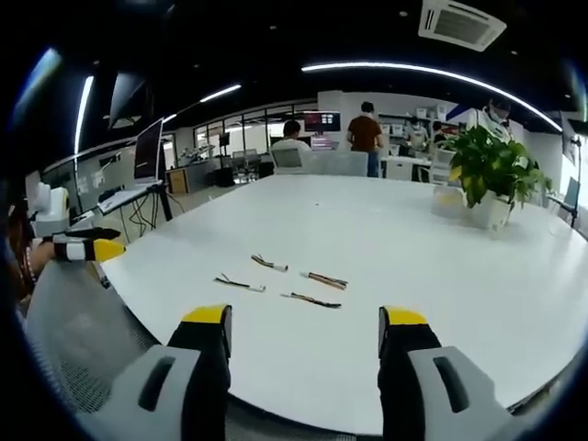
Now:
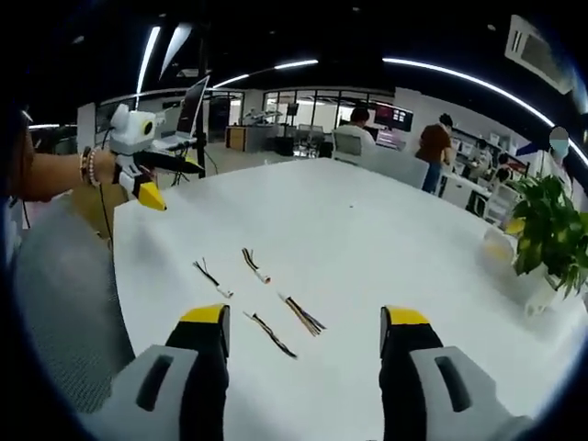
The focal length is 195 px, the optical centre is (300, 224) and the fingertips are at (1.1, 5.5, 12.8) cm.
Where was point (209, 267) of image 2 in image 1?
[231, 277]
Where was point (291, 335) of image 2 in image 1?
[327, 295]
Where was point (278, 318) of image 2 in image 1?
[310, 288]
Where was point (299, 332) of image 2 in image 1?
[330, 291]
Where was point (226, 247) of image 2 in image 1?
[235, 260]
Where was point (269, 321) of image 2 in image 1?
[305, 293]
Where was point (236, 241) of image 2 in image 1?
[240, 253]
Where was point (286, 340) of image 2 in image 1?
[325, 299]
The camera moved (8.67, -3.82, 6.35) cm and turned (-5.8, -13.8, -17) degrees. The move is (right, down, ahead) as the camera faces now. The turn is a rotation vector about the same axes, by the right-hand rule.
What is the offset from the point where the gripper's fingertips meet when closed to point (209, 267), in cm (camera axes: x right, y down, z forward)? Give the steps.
Match in image 1: (231, 277)
Lens distortion: small
Without the rotation = (231, 277) rotated by (5.8, 13.8, 17) degrees = (272, 240)
Shift in x = 272 - 209 = 63 px
Pixels from centre = 272 - 300 = -28 px
Depth = (focal length * move right - pixels from centre * move ahead) / shift = (195 * 8.67 - (-28) * 6.35) / 63 = (1690.65 - (-177.8)) / 63 = 1868.45 / 63 = 29.7 cm
Right of the camera ≈ -15.3 cm
Down from the camera ≈ 7.4 cm
Offset = (right, down, depth) - fingertips = (-15.3, 7.4, 29.7) - (1.1, 5.5, 12.8) = (-16.4, 1.9, 16.9) cm
Between the fingers? no
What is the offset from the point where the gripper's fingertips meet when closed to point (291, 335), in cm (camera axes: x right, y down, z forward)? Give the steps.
Match in image 1: (327, 295)
Lens distortion: noticeable, but triangulation still works here
Without the rotation = (327, 295) rotated by (5.8, 13.8, 17) degrees = (355, 288)
Shift in x = 355 - 291 = 64 px
Pixels from centre = 355 - 300 = 55 px
Depth = (focal length * move right - pixels from centre * move ahead) / shift = (195 * 8.67 - 55 * 6.35) / 64 = (1690.65 - 349.25) / 64 = 1341.4 / 64 = 21.0 cm
Right of the camera ≈ -1.1 cm
Down from the camera ≈ 13.7 cm
Offset = (right, down, depth) - fingertips = (-1.1, 13.7, 21.0) - (1.1, 5.5, 12.8) = (-2.2, 8.2, 8.2) cm
Between the fingers? no
